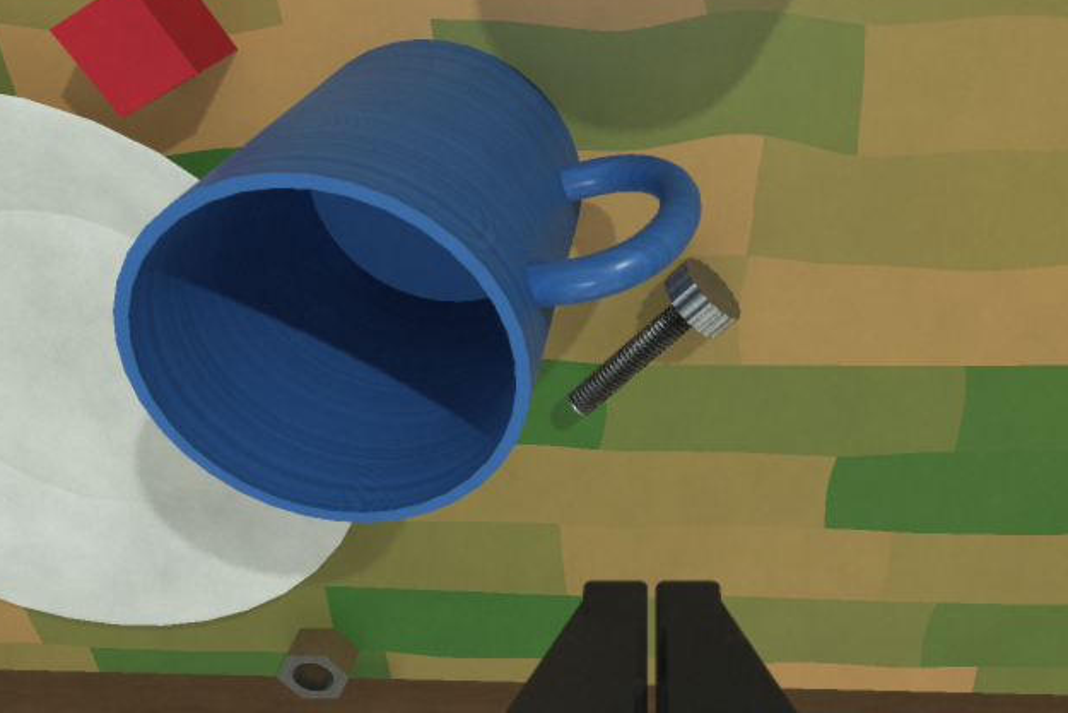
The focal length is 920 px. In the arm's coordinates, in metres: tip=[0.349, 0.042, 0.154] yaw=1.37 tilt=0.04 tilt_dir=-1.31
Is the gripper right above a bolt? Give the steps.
Bolt: pixel (692, 306)
Spot straight below the gripper: (673, 162)
Error right in the picture ≈ 0.006 m
Error up in the picture ≈ -0.035 m
Picture right, in the arm's axes = (cos(yaw), sin(yaw)) = (cos(1.37), sin(1.37)) = (0.199, 0.980)
Picture up, in the arm's axes = (-sin(yaw), cos(yaw)) = (-0.980, 0.199)
Move = error right × picture right + error up × picture up = 0.006 × (0.199, 0.980) + (-0.035) × (-0.980, 0.199) = (0.035, -0.001) m
New position = tip + move = (0.349, 0.042) + (0.035, -0.001) = (0.384, 0.041) m
Length of the move = √(0.035² + (-0.001)²) = 0.035 m
Lined up (within 0.02 m)? 0.035 ≥ 0.02, so no
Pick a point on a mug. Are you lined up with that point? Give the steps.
Mug: pixel (364, 308)
Spot straight below the gripper: (673, 162)
Error right in the picture ≈ -0.092 m
Error up in the picture ≈ -0.040 m
Picture right, in the arm's axes = (cos(yaw), sin(yaw)) = (cos(1.37), sin(1.37)) = (0.199, 0.980)
Picture up, in the arm's axes = (-sin(yaw), cos(yaw)) = (-0.980, 0.199)
Move = error right × picture right + error up × picture up = -0.092 × (0.199, 0.980) + (-0.040) × (-0.980, 0.199) = (0.021, -0.098) m
New position = tip + move = (0.349, 0.042) + (0.021, -0.098) = (0.370, -0.056) m
Length of the move = √(0.021² + (-0.098)²) = 0.100 m
Lined up (within 0.02 m)? 0.100 ≥ 0.02, so no
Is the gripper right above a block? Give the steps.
Block: pixel (144, 38)
Spot straight below the gripper: (673, 162)
Error right in the picture ≈ -0.135 m
Error up in the picture ≈ 0.040 m
Picture right, in the arm's axes = (cos(yaw), sin(yaw)) = (cos(1.37), sin(1.37)) = (0.199, 0.980)
Picture up, in the arm's axes = (-sin(yaw), cos(yaw)) = (-0.980, 0.199)
Move = error right × picture right + error up × picture up = -0.135 × (0.199, 0.980) + 0.040 × (-0.980, 0.199) = (-0.066, -0.124) m
New position = tip + move = (0.349, 0.042) + (-0.066, -0.124) = (0.283, -0.082) m
Length of the move = √((-0.066)² + (-0.124)²) = 0.140 m
Lined up (within 0.02 m)? 0.140 ≥ 0.02, so no
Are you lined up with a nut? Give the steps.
Nut: pixel (322, 652)
Spot straight below the gripper: (673, 162)
Error right in the picture ≈ -0.135 m
Error up in the picture ≈ -0.202 m
Picture right, in the arm's axes = (cos(yaw), sin(yaw)) = (cos(1.37), sin(1.37)) = (0.199, 0.980)
Picture up, in the arm's axes = (-sin(yaw), cos(yaw)) = (-0.980, 0.199)
Move = error right × picture right + error up × picture up = -0.135 × (0.199, 0.980) + (-0.202) × (-0.980, 0.199) = (0.171, -0.172) m
New position = tip + move = (0.349, 0.042) + (0.171, -0.172) = (0.520, -0.130) m
Length of the move = √(0.171² + (-0.172)²) = 0.243 m
Lined up (within 0.02 m)? 0.243 ≥ 0.02, so no
